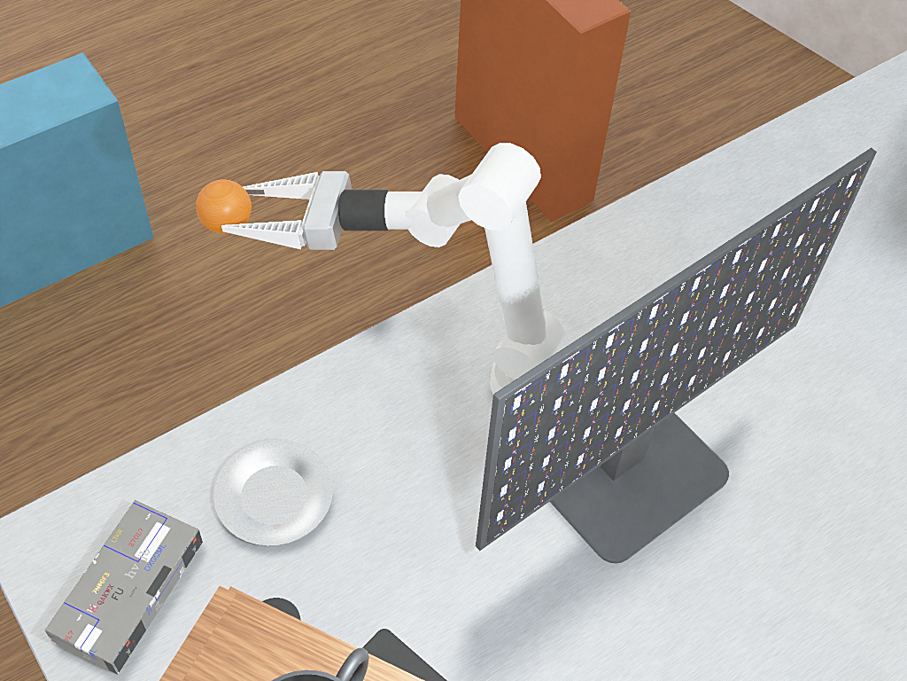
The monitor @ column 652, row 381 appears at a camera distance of 4.5 feet.
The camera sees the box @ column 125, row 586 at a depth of 4.7 feet.
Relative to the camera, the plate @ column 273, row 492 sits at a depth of 5.1 feet.
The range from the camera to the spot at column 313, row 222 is 5.3 feet.
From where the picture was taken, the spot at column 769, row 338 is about 5.1 feet away.
